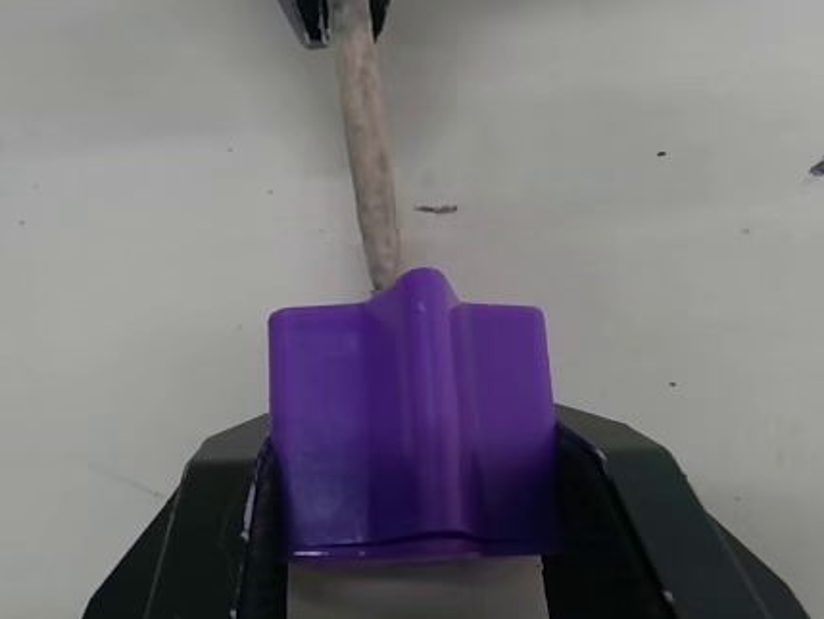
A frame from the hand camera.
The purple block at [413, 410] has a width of 3.1 centimeters.
